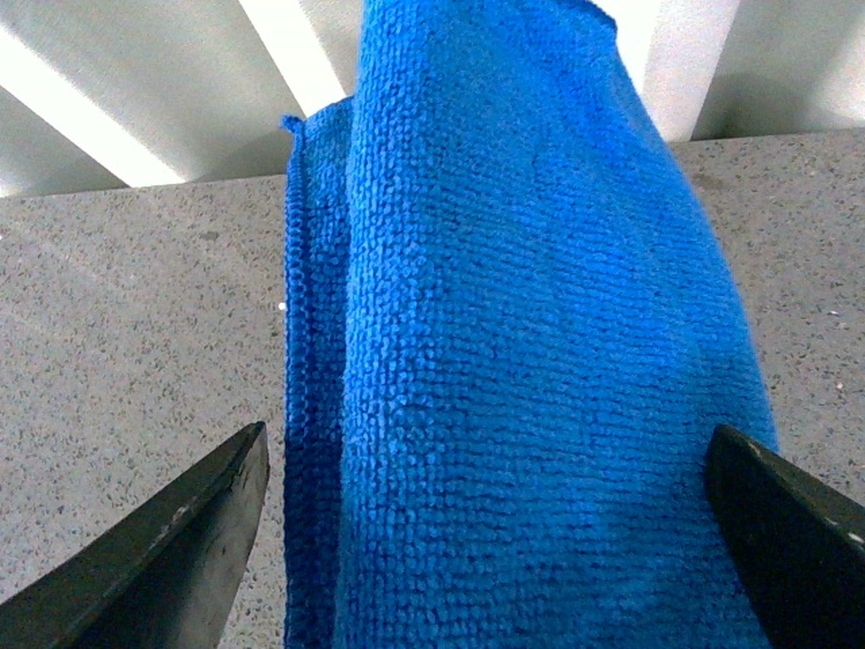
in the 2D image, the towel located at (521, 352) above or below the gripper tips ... above
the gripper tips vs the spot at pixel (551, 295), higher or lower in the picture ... lower
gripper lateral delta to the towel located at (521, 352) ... right by 0.006 m
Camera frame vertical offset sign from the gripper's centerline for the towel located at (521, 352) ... up
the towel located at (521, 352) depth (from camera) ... 0.091 m
